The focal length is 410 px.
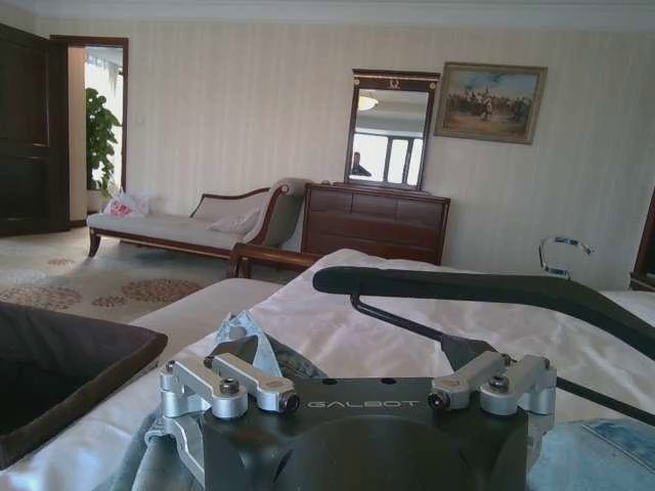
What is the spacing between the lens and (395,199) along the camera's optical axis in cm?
311.4

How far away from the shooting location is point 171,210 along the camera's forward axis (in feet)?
13.281

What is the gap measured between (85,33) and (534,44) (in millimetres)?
4132

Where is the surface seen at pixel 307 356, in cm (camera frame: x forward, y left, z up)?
(74.6, 4.0, -19.6)

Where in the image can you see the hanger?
(481, 292)

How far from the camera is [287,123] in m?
3.672

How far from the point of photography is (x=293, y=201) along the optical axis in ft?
10.922

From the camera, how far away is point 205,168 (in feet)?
12.819

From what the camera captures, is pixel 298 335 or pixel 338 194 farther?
pixel 338 194

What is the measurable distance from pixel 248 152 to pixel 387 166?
1.313 metres

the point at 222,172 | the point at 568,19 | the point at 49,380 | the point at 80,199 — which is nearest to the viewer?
the point at 49,380

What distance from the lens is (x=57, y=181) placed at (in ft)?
13.809

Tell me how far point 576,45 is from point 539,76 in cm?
32.7

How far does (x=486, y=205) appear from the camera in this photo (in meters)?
3.403

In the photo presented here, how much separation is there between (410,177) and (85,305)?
2.614m

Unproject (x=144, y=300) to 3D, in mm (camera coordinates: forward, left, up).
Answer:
(2645, 1215, -327)

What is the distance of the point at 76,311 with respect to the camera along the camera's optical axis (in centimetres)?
234.7

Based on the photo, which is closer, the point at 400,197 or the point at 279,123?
the point at 400,197
